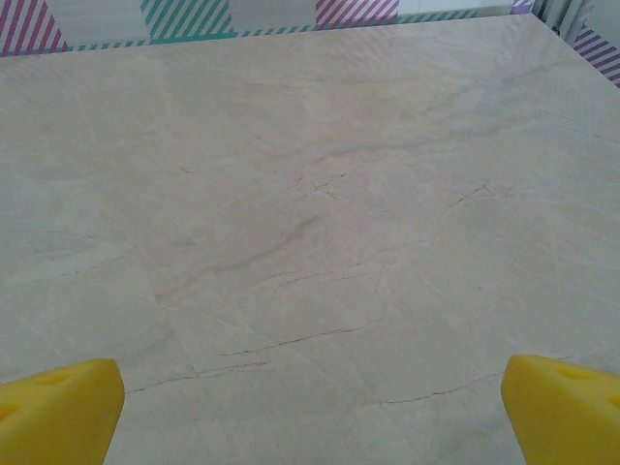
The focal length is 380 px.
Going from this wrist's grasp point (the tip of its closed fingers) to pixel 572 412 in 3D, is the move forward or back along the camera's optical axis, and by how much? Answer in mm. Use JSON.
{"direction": "back", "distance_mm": 22}

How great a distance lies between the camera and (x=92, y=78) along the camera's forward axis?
13.03 inches

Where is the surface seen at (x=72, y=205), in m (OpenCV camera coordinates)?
(-0.143, -0.017, 0.231)

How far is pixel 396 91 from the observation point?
296mm

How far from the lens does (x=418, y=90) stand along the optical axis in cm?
29.5

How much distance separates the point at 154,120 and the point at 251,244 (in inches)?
5.82

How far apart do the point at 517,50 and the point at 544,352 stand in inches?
11.10

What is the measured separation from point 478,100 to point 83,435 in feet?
1.00

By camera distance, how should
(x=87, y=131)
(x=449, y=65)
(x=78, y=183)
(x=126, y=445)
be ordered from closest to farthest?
(x=126, y=445)
(x=78, y=183)
(x=87, y=131)
(x=449, y=65)

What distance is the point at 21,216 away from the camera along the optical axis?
0.23 m

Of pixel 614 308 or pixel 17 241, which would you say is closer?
pixel 614 308

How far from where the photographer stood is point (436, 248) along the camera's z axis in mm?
198

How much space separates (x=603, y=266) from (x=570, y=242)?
1.8 cm

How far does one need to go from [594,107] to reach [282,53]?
250 mm

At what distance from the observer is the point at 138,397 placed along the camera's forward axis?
15.7cm

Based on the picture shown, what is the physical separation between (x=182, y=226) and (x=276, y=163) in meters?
0.07

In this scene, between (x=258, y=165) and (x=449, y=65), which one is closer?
(x=258, y=165)

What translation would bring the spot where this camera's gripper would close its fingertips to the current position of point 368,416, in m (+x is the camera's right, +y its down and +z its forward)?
(0.023, 0.036, 0.055)

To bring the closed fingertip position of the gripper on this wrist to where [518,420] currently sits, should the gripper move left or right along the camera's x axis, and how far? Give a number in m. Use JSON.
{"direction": "right", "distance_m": 0.049}

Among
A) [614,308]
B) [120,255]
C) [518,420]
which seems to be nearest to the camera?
[518,420]

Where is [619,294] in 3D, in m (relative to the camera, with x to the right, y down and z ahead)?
(0.147, 0.028, 0.176)

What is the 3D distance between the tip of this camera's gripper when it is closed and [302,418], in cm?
6.7

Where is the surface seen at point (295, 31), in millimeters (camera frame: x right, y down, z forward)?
(-10, -217, 407)

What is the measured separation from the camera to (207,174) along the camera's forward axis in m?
0.24

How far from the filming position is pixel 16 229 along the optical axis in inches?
8.70

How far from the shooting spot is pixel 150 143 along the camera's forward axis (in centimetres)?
26.7

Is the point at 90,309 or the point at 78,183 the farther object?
the point at 78,183
